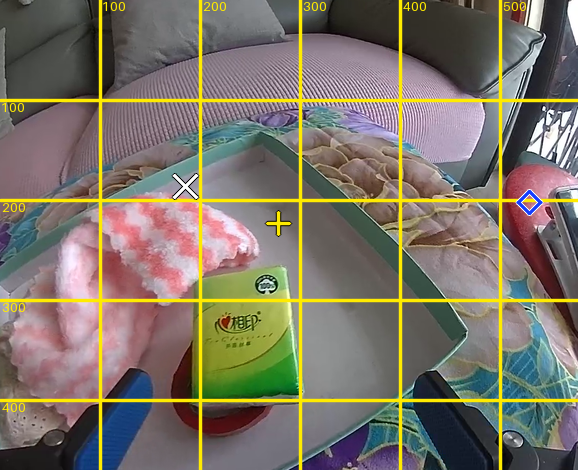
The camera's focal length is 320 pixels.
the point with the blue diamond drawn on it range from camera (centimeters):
25.8
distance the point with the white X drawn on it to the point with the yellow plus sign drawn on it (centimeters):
9.1
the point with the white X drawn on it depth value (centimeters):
25.3
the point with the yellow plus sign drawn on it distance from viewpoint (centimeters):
22.3
